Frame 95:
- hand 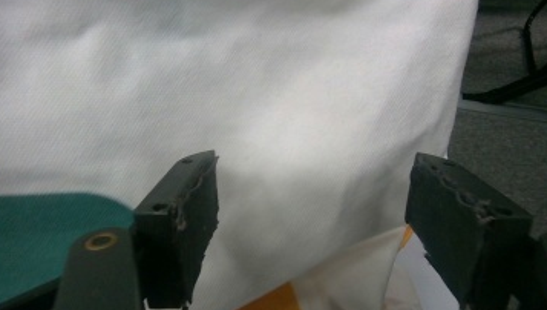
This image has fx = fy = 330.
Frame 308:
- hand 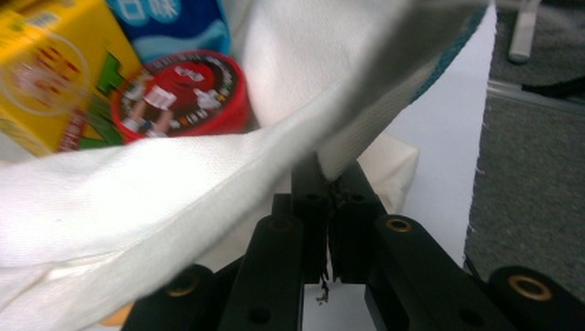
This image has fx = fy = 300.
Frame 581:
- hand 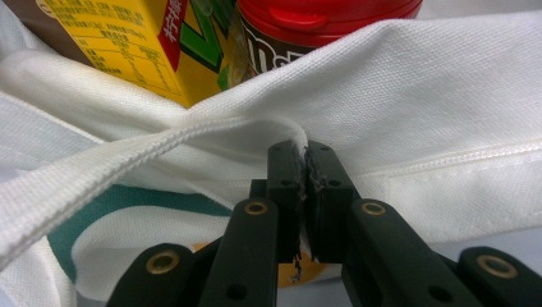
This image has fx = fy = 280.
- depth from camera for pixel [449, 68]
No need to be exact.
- 79 mm
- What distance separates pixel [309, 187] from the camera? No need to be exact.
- 79 mm
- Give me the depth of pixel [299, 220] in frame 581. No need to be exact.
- 78 mm
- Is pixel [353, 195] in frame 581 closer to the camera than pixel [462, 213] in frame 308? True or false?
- true
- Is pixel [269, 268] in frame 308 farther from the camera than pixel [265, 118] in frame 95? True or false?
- false
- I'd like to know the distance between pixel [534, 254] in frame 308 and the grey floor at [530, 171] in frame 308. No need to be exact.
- 266 mm
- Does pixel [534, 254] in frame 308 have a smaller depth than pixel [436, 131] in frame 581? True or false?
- false
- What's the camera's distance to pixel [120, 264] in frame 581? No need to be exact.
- 95 mm
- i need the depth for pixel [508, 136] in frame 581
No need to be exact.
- 89 mm
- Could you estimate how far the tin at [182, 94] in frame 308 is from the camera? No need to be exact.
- 139 mm
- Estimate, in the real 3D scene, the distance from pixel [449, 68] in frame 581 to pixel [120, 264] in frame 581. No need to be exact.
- 121 mm
